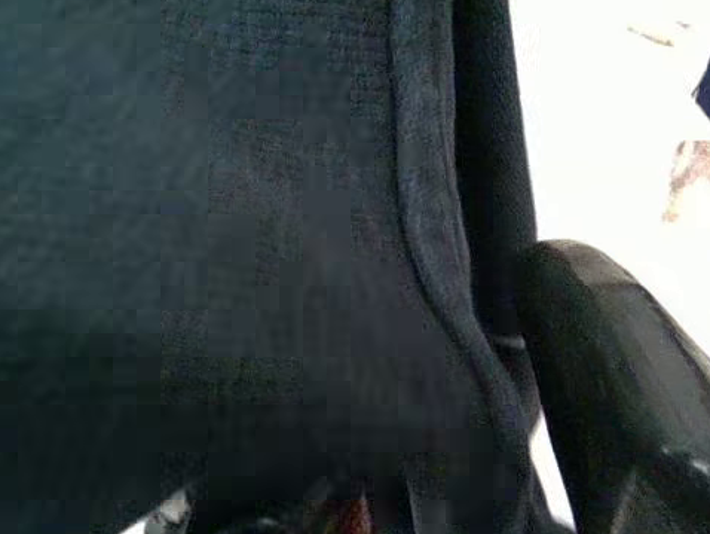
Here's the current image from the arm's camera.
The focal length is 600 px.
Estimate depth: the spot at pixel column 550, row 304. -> about 68 mm
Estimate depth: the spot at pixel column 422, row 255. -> about 81 mm
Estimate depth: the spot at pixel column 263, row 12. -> about 75 mm
